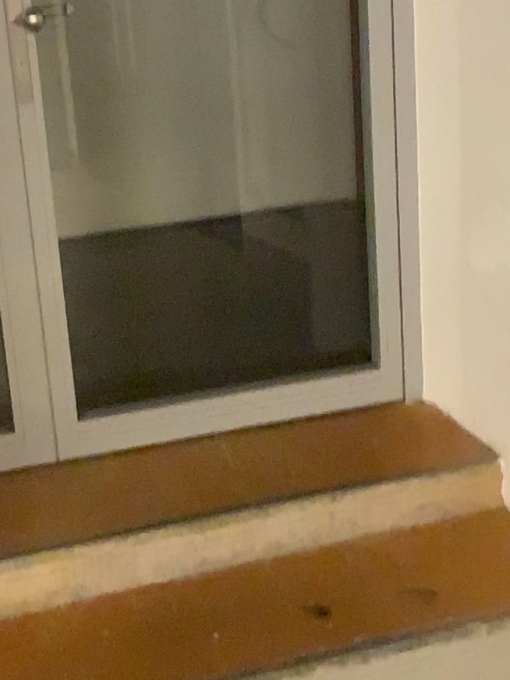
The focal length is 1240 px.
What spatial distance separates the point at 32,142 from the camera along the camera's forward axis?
8.95 feet

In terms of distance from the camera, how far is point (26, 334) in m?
2.84

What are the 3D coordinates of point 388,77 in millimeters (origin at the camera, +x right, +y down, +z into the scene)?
(309, -604, 2861)

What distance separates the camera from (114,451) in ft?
9.41

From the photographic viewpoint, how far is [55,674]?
2373 millimetres

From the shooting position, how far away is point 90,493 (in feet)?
8.91

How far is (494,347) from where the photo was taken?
2.84 metres

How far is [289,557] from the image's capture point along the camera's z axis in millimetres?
2708

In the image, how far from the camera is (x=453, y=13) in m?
2.75

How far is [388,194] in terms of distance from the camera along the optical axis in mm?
2962
